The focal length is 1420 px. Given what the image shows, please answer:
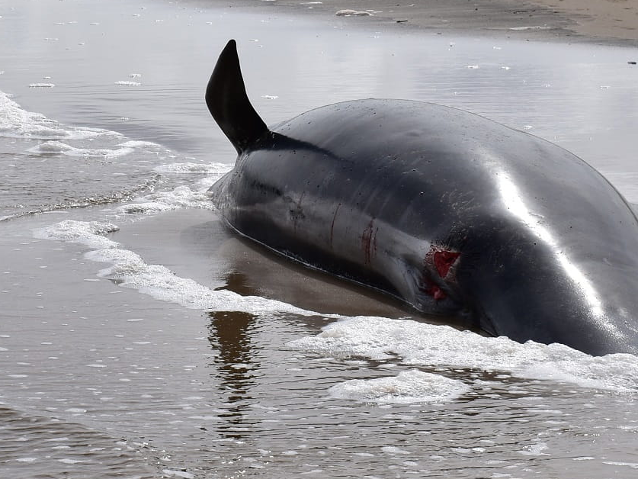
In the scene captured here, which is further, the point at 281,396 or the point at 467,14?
the point at 467,14

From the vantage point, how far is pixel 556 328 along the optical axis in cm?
401

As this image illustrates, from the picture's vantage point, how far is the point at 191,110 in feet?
27.1

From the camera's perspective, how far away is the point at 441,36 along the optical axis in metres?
11.2

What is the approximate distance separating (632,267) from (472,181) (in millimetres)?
629

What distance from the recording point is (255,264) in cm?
529

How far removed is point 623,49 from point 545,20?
154cm

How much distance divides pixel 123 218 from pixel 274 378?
6.87ft

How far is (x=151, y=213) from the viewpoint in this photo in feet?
19.6

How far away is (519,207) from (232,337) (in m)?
0.97

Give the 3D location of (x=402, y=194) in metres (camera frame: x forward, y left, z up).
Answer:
(4.71, -0.28, 0.15)

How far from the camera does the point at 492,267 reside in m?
4.27

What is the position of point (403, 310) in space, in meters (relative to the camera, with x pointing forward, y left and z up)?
(4.64, -0.28, -0.23)

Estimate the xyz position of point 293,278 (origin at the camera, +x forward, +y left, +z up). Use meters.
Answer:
(5.11, 0.09, -0.14)

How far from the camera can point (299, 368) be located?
4078 mm

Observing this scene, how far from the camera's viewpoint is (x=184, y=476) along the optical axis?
3.25m

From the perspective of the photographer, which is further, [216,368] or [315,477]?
[216,368]

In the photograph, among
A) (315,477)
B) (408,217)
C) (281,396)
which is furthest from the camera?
(408,217)

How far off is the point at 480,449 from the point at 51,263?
7.56ft

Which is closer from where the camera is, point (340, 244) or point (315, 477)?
point (315, 477)

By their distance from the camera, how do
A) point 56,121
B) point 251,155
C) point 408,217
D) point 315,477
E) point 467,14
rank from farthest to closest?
point 467,14 > point 56,121 > point 251,155 > point 408,217 > point 315,477

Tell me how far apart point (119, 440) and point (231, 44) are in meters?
2.61

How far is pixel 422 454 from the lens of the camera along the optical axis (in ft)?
11.1
